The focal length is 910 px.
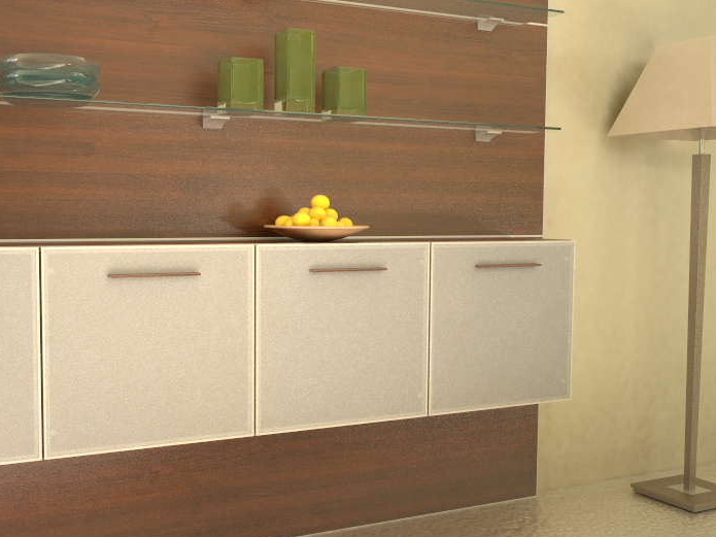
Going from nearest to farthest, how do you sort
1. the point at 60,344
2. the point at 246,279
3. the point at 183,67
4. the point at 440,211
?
the point at 60,344
the point at 246,279
the point at 183,67
the point at 440,211

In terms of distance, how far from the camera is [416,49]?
3.30 meters

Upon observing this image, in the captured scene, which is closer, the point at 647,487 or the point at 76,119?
the point at 76,119

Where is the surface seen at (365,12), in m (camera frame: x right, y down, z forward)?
(0.02, -0.88, 3.18)

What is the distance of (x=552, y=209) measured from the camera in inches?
146

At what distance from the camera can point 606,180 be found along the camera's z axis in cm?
385

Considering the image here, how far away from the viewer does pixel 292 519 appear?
124 inches

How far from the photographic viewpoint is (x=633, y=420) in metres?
4.01

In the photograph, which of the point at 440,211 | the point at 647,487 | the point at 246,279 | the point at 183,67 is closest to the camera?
the point at 246,279

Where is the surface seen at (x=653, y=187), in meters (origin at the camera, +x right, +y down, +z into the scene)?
(1.25, -0.35, 3.99)

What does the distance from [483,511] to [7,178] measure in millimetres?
2108

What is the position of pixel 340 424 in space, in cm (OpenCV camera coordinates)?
(-5, 48, 283)

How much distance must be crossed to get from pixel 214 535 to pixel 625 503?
1.65 meters

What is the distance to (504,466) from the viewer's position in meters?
3.61

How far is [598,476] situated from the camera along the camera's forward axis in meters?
3.93

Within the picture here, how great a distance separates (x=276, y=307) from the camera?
269cm

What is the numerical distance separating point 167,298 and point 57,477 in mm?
708

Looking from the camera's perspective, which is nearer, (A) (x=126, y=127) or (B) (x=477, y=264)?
(A) (x=126, y=127)

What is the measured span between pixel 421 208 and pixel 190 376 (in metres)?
1.18

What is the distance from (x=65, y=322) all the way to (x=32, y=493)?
0.65 meters

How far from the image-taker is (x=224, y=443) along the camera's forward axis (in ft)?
9.85

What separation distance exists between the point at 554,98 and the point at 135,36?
172 cm

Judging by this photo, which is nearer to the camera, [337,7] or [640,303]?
[337,7]
